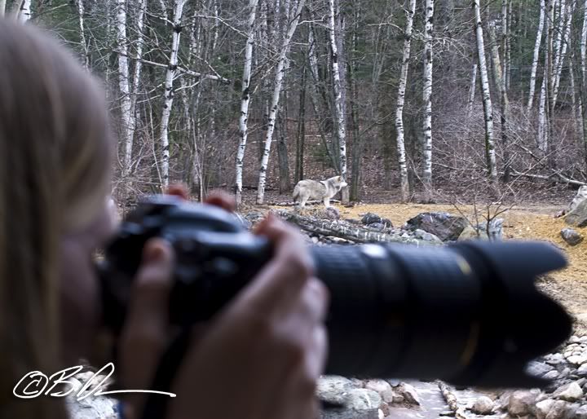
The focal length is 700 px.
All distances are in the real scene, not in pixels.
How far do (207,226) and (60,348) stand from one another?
0.21 metres

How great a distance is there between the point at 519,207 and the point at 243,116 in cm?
581

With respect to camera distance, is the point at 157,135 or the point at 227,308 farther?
the point at 157,135

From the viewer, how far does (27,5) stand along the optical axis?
751 cm

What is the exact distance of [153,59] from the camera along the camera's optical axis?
16.2m

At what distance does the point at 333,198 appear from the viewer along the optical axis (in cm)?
1730

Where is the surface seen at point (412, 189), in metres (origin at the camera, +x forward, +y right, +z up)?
(18.14, 3.09, 0.52)

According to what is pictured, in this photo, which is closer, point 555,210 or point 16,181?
point 16,181

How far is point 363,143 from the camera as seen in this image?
19.2 metres

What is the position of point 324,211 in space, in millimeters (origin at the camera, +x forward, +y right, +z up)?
(13172, 579, -39)

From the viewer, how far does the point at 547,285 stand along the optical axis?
27.5 ft

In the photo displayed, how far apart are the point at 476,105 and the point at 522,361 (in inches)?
715

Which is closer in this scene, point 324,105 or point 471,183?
point 471,183

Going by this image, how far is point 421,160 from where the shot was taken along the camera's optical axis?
17797mm

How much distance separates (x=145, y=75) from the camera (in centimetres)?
1667

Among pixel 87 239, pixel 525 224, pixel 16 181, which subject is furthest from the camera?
pixel 525 224

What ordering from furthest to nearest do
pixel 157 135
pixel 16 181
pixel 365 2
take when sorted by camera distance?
pixel 365 2 > pixel 157 135 > pixel 16 181

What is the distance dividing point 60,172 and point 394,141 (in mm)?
20715

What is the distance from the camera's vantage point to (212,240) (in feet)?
2.46

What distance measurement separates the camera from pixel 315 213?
12953mm

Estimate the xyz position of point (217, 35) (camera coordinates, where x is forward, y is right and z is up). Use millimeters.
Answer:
(15117, -1656, 3781)

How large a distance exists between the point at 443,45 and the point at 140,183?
8.78 metres

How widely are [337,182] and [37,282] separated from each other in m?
14.8
